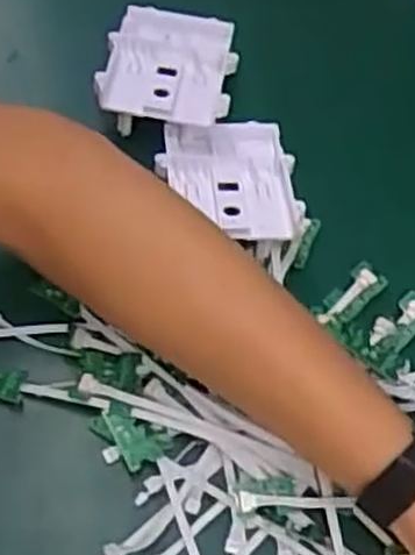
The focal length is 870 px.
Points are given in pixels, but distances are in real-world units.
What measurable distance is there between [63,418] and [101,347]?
3.8 cm

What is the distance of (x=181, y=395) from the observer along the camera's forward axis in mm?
401

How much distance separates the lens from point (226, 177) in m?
0.442

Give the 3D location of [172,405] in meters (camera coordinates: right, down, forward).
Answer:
(-0.016, 0.058, 0.397)

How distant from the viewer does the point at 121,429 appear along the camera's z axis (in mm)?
395

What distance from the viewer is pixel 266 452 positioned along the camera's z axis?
39.5 centimetres

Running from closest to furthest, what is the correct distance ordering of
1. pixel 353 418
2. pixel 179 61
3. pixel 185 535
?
pixel 353 418 < pixel 185 535 < pixel 179 61

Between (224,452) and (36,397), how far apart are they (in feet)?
0.301

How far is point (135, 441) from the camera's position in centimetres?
39.5

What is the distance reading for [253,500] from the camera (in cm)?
38.6

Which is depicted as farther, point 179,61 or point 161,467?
point 179,61

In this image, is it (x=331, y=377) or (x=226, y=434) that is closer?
(x=331, y=377)

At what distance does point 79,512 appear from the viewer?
38.9cm

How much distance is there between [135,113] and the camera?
443mm

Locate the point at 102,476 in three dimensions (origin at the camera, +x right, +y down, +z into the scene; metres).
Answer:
(-0.048, 0.091, 0.395)

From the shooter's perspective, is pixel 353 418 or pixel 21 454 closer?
pixel 353 418

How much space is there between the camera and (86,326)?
41.7cm

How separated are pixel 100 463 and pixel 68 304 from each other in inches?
3.10

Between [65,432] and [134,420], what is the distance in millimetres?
34

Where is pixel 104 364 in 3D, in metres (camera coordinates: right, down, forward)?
(-0.049, 0.041, 0.408)

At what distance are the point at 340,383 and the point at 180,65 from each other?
0.722 ft

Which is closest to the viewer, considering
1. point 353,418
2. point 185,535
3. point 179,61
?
point 353,418

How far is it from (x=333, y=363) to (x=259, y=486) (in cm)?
8.9
